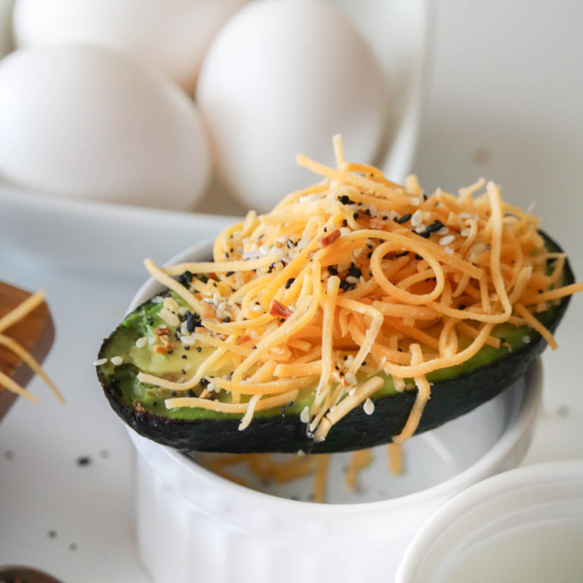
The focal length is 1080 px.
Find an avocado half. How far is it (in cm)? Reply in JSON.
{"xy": [284, 421], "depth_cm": 24.0}
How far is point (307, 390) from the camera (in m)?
0.244
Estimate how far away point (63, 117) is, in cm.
33.3
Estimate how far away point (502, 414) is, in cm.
28.0
